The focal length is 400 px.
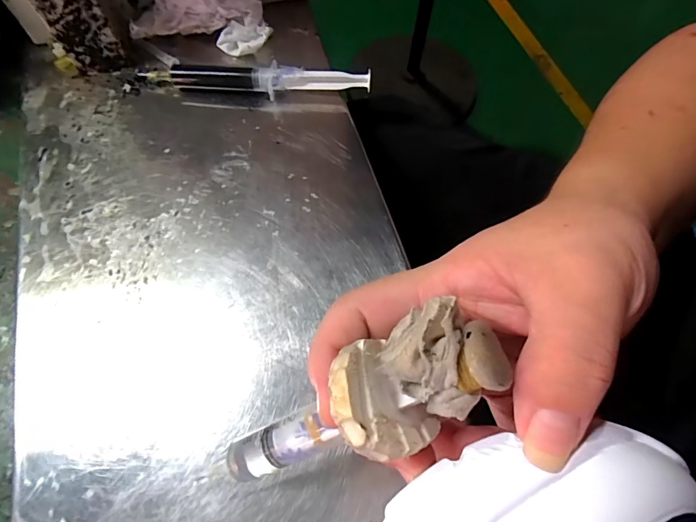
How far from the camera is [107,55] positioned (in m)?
0.310

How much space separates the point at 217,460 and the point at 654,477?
18.6cm

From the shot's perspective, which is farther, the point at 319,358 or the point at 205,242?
the point at 205,242

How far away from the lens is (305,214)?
0.270m

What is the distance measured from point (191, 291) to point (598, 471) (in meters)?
0.217

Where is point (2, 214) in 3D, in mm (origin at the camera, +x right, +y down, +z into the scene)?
(-255, -34, 298)

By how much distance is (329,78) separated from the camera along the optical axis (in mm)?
301

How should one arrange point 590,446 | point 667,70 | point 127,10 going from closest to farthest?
point 590,446, point 667,70, point 127,10

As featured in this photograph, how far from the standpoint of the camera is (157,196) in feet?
0.897

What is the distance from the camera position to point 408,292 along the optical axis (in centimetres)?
14.2

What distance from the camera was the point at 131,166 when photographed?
283 mm

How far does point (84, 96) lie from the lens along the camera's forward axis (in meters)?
0.309

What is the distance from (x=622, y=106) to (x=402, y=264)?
0.478 feet

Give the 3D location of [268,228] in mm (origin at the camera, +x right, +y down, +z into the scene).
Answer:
(-52, -21, 265)

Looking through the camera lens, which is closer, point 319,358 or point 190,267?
point 319,358

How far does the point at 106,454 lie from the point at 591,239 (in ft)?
0.800

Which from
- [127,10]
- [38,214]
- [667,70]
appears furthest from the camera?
[127,10]

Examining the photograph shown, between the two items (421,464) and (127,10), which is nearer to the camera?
(421,464)

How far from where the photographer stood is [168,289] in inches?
9.75

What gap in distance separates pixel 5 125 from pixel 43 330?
204 millimetres

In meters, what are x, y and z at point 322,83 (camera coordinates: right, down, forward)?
(-0.019, -0.133, 0.302)

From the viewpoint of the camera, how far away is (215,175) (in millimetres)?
281

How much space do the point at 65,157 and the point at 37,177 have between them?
23mm
